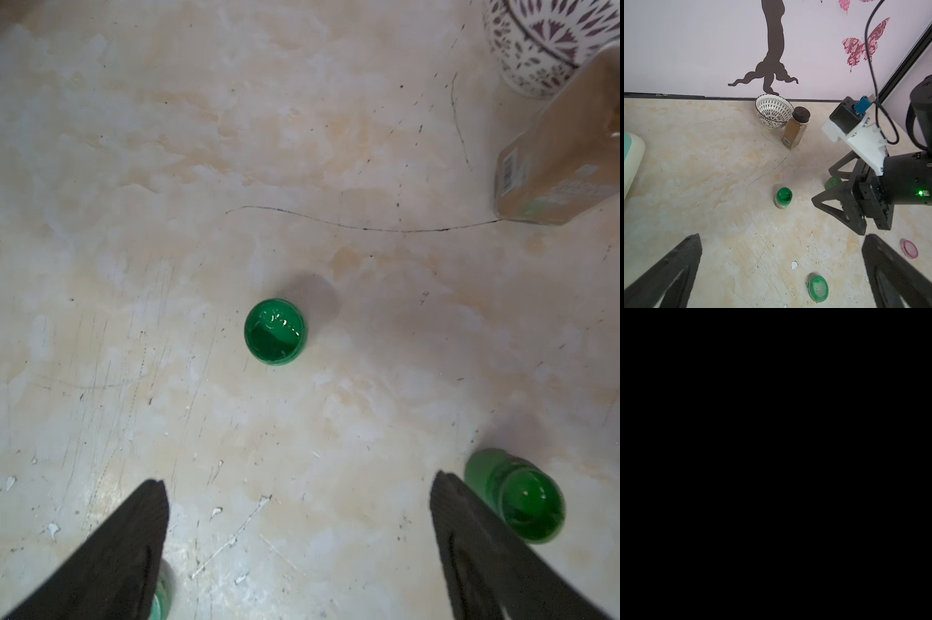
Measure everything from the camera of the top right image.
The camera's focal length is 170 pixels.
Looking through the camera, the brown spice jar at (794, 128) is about 42.7 centimeters away.
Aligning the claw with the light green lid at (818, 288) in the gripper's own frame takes 6.4 centimeters to the right and 23.6 centimeters down.
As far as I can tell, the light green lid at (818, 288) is 28.5 centimeters from the camera.
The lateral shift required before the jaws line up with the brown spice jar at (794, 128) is 3.6 centimeters to the right.
